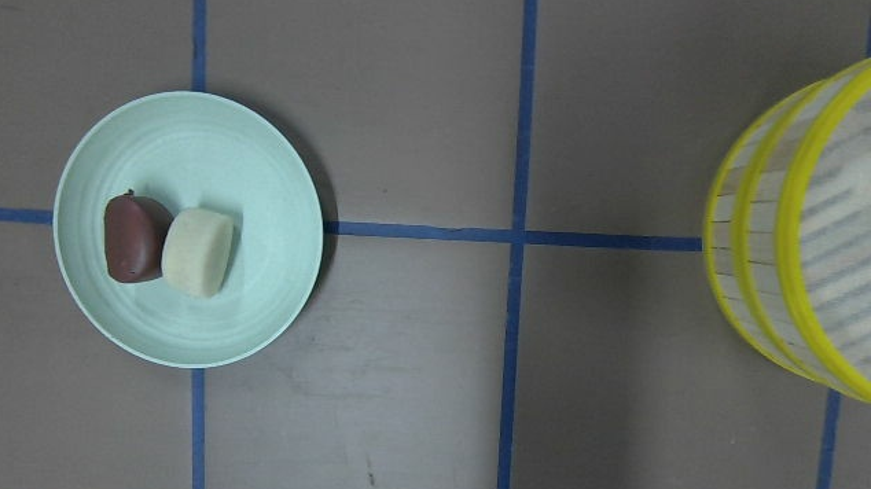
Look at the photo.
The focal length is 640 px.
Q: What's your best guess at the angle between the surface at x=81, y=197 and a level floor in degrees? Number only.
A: 49
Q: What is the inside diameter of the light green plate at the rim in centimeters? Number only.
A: 19.1
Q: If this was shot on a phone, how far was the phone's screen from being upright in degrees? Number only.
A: 86
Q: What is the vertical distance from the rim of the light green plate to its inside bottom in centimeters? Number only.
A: 2.3
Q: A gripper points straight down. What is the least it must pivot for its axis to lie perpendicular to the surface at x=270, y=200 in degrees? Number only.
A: 2
